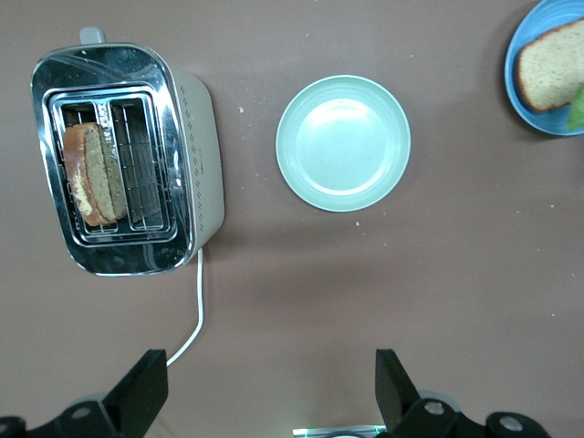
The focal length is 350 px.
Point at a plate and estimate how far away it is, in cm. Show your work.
Location: (343, 131)
Opposite edges: (343, 75), (343, 211)
Size in the image = 211 − 75 = 136 px
Actual size ≈ 19.8 cm
Distance from the camera = focal length × actual size / size in the image = 350 × 19.8 / 136 = 51.0 cm
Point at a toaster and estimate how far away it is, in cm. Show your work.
Location: (151, 107)
Opposite edges: (112, 44), (151, 273)
Size in the image = √((151 − 112)² + (273 − 44)²) = 232 px
Actual size ≈ 24.3 cm
Distance from the camera = focal length × actual size / size in the image = 350 × 24.3 / 232 = 36.7 cm
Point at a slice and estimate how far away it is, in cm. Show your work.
Location: (92, 168)
Opposite edges: (81, 124), (105, 223)
Size in the image = √((105 − 81)² + (223 − 124)²) = 102 px
Actual size ≈ 9.9 cm
Distance from the camera = focal length × actual size / size in the image = 350 × 9.9 / 102 = 34.0 cm
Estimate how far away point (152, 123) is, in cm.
36.7
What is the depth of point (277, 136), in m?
0.519
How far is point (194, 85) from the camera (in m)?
0.450
